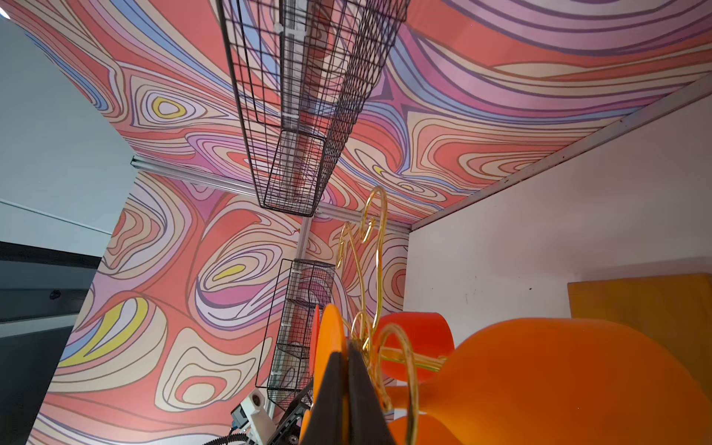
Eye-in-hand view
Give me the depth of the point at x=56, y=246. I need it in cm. It's roughly 180.7 cm from the lens.
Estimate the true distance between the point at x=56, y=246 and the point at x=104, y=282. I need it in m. Approximately 1.753 m.
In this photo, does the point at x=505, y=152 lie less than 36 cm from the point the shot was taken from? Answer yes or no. No.
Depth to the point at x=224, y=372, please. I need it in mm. The depth is 737 mm.
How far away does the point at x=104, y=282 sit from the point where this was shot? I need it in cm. The depth is 72.5 cm.
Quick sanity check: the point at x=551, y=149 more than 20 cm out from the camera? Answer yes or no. Yes.
